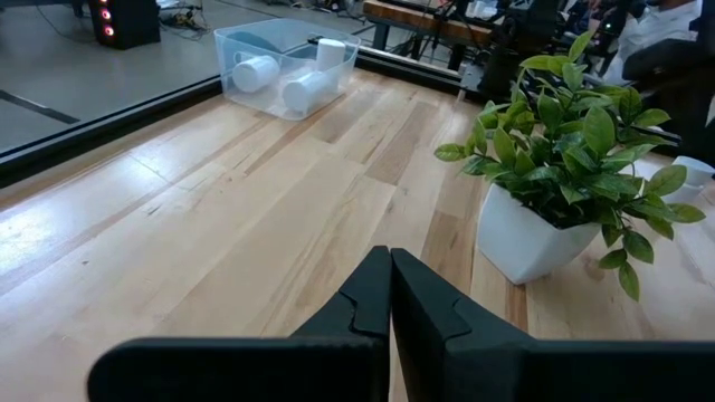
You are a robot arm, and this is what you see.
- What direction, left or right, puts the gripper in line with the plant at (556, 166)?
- Right, that's it.
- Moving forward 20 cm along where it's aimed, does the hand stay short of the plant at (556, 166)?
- no
